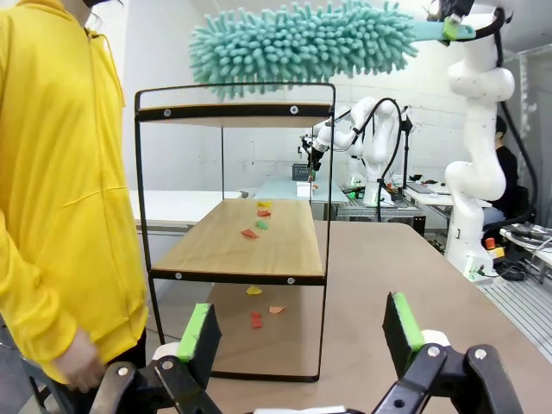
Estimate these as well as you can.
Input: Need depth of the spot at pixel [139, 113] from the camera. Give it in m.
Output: 0.291 meters
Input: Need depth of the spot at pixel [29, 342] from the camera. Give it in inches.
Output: 10.9 inches
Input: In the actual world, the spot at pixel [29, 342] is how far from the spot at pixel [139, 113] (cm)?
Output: 31.4 centimeters
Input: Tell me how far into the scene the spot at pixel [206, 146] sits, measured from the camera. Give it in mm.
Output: 3335 millimeters
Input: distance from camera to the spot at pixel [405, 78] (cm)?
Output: 327.8 centimeters
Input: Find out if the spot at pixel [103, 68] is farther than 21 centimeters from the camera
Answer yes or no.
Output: Yes
